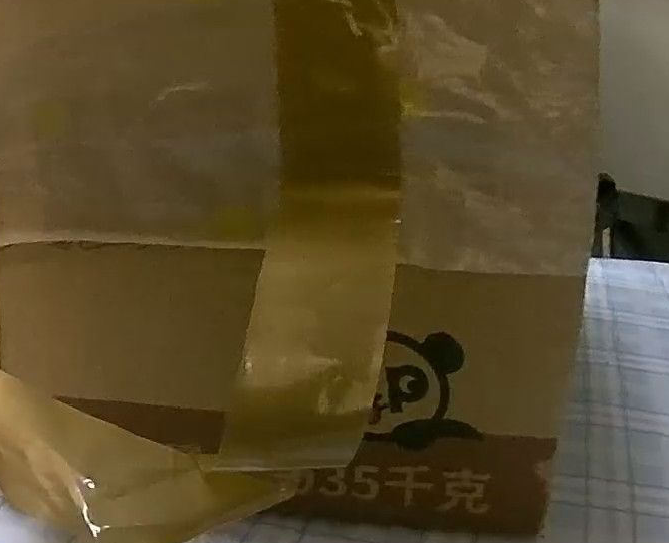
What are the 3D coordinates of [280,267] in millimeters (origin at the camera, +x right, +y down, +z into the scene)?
(-13, -1, 184)

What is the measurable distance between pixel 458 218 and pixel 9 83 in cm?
12.0

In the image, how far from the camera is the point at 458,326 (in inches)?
7.62

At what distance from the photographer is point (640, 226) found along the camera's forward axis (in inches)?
40.13

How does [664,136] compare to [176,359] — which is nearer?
[176,359]

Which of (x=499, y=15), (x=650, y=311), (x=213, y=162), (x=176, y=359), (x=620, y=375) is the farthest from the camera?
(x=650, y=311)

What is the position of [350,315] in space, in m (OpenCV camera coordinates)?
(0.004, 0.010, 0.178)

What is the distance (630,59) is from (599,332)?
102.2cm

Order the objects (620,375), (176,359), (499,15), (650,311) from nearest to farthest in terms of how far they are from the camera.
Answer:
(499,15), (176,359), (620,375), (650,311)

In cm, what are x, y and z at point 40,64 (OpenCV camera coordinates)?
(-7.3, -5.6, 18.0)

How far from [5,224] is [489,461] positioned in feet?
0.504

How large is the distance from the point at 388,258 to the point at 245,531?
0.099 metres

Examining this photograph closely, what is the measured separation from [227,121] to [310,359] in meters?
0.061

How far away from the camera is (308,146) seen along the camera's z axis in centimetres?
18.1

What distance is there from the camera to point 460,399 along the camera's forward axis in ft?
0.661

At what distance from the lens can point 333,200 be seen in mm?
185

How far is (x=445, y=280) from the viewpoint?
0.189 metres

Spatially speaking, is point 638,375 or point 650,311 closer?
point 638,375

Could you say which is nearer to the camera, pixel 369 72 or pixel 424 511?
pixel 369 72

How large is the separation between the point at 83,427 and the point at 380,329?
7.4 centimetres

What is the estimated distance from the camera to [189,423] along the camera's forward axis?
21.5cm

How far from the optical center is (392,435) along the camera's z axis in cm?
20.9

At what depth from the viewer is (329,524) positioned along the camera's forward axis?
225mm
